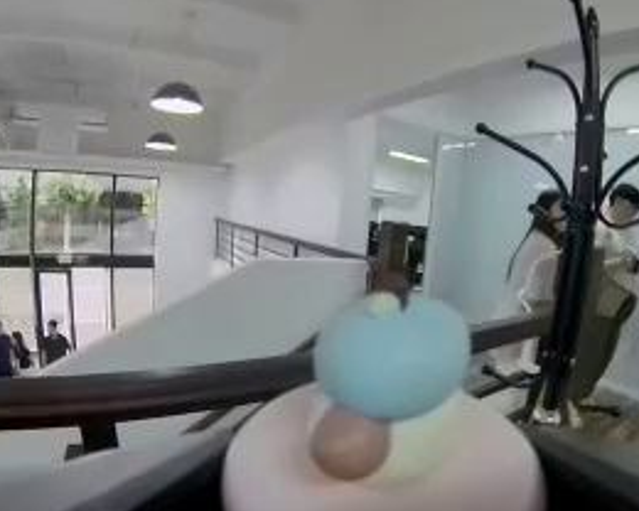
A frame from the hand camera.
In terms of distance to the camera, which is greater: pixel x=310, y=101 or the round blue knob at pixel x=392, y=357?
pixel x=310, y=101
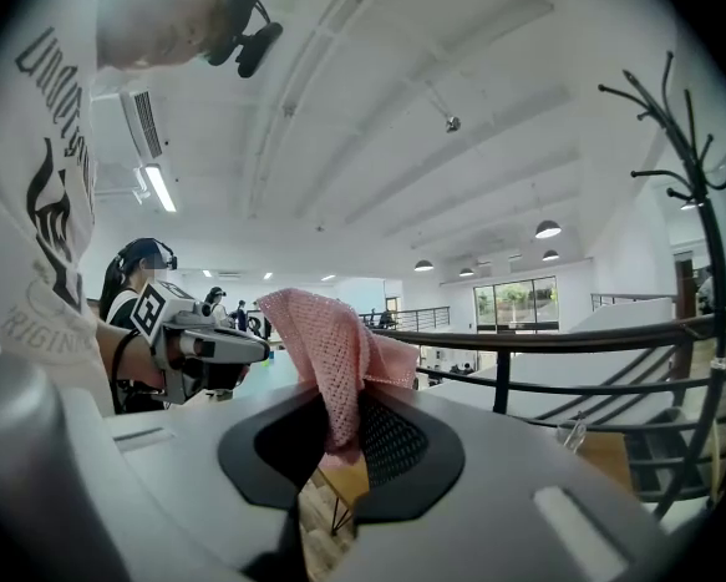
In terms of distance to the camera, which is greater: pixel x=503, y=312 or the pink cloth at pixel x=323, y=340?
pixel x=503, y=312
